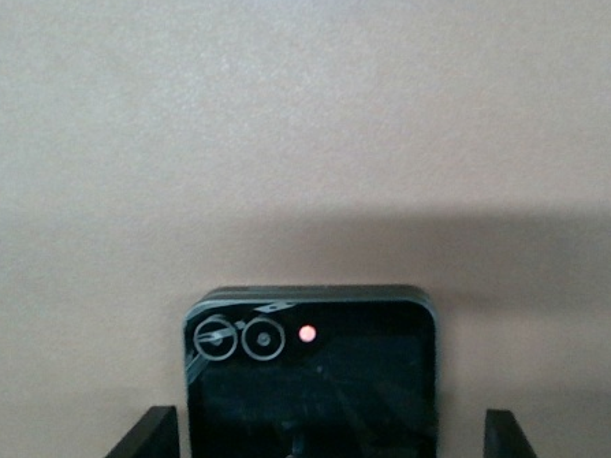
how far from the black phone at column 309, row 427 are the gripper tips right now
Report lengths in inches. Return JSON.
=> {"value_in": 0.6}
